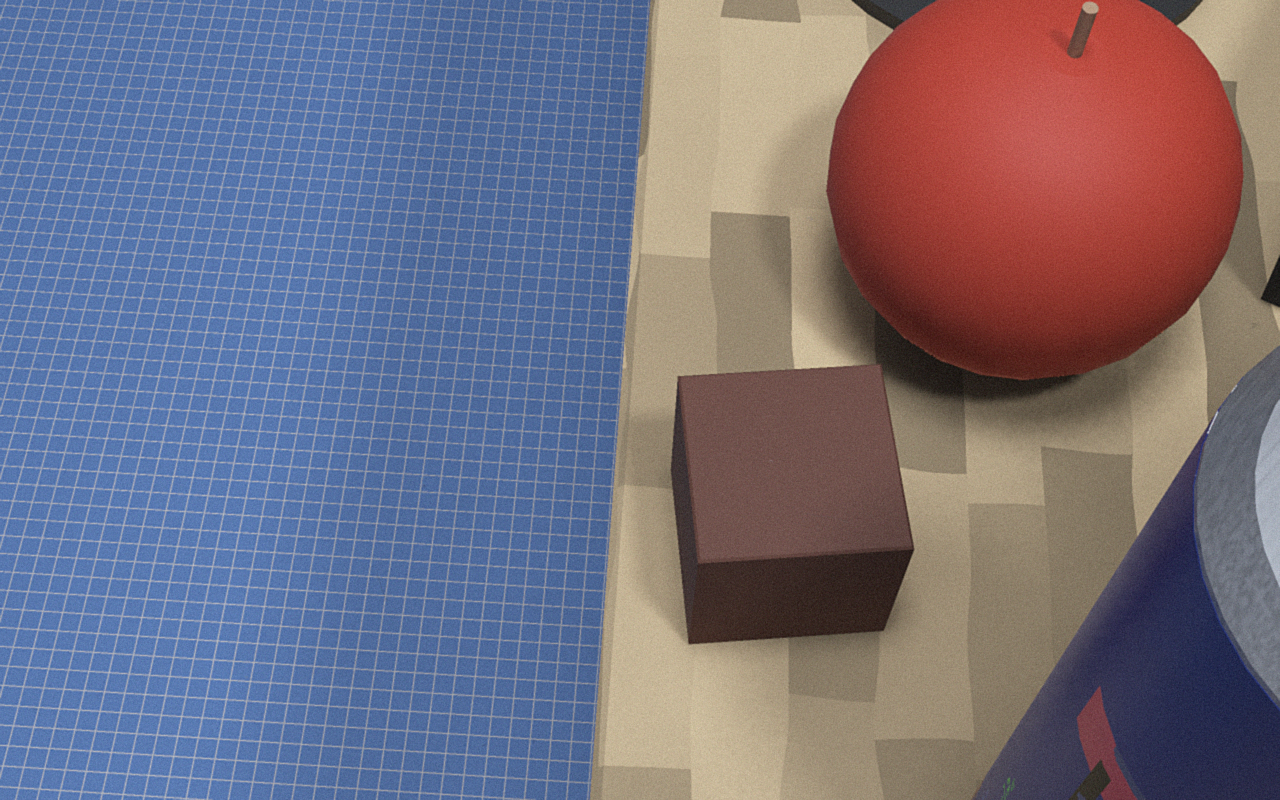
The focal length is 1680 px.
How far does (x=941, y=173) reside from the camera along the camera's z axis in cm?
26.8

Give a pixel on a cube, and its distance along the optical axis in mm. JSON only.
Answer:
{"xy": [787, 503], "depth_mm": 262}

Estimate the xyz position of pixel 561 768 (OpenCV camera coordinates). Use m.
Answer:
(-0.053, 0.250, 1.139)

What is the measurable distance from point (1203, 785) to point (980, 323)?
0.123 meters

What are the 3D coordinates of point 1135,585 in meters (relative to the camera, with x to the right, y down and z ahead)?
(0.051, 0.019, 0.173)

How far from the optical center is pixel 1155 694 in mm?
167

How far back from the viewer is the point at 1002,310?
273mm

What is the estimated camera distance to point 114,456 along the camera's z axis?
4.109 ft

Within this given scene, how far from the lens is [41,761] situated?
113.4 cm

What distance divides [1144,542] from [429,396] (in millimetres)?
1130

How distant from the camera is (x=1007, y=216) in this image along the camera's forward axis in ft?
0.869

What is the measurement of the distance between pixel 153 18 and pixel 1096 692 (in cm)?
142.0

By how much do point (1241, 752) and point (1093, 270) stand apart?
125mm

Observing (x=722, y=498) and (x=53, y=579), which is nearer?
(x=722, y=498)

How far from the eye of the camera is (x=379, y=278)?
1338mm

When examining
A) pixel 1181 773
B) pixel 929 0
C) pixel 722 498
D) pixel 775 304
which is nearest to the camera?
pixel 1181 773

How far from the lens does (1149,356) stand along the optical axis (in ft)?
1.041

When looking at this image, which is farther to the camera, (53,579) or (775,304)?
(53,579)
